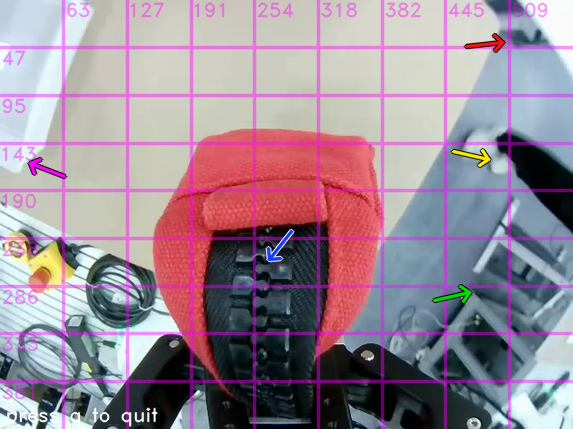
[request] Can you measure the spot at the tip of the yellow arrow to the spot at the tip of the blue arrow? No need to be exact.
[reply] ~1.8 m.
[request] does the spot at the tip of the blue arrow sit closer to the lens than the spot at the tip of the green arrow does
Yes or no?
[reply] Yes.
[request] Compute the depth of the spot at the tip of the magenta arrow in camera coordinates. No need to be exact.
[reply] ~0.3 m.
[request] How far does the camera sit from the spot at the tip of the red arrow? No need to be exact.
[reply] ~1.3 m.
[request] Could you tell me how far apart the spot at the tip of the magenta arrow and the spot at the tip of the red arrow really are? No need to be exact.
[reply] ~1.9 m.
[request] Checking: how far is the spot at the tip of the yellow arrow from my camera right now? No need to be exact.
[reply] ~1.5 m.
